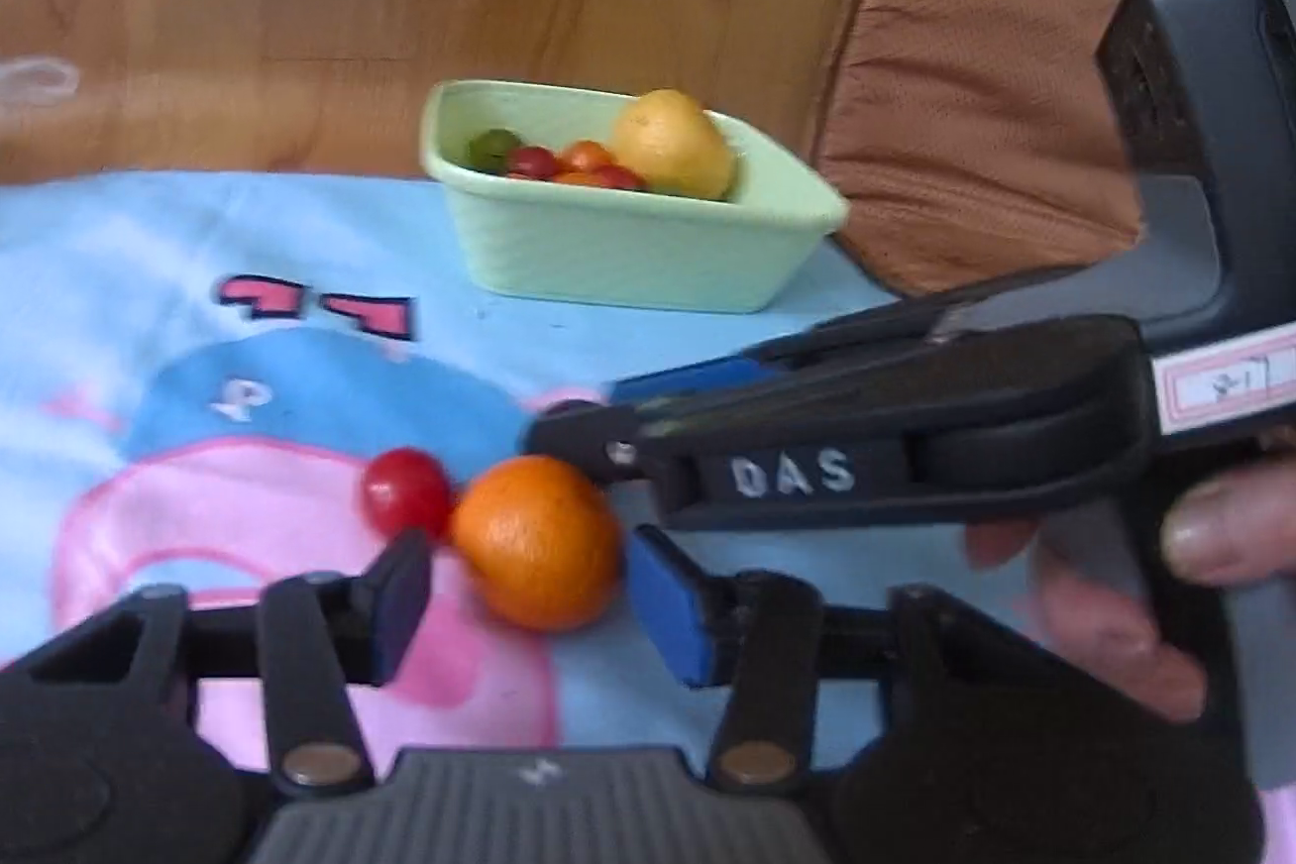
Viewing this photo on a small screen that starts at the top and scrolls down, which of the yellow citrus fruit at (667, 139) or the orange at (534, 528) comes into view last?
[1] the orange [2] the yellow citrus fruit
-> 1
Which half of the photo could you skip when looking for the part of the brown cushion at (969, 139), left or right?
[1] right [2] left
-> 2
